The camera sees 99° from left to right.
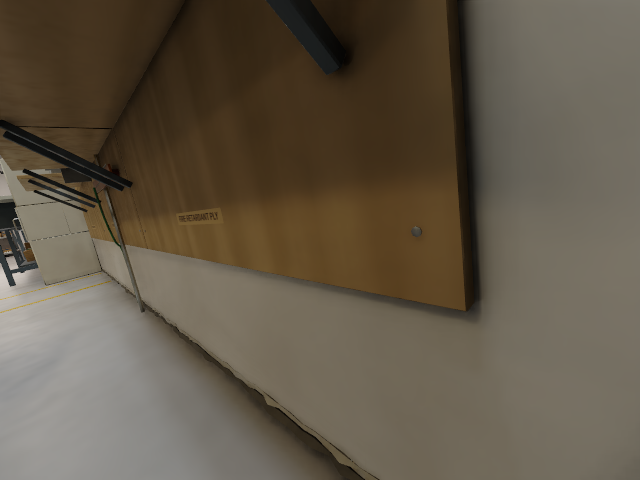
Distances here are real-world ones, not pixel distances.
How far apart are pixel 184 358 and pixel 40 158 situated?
108.5cm

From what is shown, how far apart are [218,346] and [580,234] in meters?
0.816

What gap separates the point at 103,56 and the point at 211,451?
79.4 cm

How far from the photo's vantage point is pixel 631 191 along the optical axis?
16.3 centimetres

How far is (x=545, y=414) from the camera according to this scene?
0.226 m

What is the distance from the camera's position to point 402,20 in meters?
0.210

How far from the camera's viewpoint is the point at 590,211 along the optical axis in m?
0.178

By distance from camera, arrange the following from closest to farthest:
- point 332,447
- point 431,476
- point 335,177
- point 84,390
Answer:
point 335,177, point 431,476, point 332,447, point 84,390

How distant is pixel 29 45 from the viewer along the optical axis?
18.06 inches

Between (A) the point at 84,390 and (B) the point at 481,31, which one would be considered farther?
(A) the point at 84,390

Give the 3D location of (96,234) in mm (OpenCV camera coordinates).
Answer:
(-1777, -44, 2174)

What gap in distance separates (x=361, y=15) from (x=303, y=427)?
2.062 ft

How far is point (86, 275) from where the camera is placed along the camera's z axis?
8.713 ft

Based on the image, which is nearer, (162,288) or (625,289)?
(625,289)

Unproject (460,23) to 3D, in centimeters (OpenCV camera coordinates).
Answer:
(10.4, -16.0, 20.1)

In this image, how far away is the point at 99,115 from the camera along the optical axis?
80.6 centimetres

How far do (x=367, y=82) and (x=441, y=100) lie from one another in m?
0.071

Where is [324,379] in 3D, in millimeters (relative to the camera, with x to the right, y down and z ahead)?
(7, 226, 442)

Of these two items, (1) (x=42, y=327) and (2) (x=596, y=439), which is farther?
(1) (x=42, y=327)

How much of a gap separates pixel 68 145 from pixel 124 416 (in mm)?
1004

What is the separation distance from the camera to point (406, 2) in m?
0.205

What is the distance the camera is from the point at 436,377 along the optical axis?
292 millimetres

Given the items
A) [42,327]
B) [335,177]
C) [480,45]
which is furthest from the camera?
[42,327]
